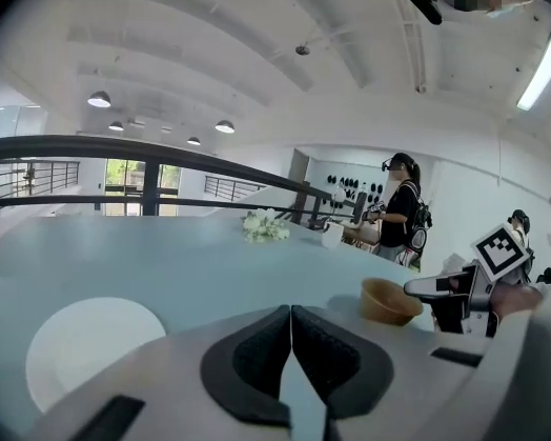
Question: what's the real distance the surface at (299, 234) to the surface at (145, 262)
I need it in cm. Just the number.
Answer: 55.9

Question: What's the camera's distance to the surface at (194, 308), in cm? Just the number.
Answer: 18.5

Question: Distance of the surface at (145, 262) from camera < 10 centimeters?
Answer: nope

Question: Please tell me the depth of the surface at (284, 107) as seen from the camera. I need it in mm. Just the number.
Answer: 3952

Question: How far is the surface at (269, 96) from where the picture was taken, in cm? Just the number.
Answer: 381.2

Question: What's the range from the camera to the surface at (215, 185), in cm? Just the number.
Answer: 665.8

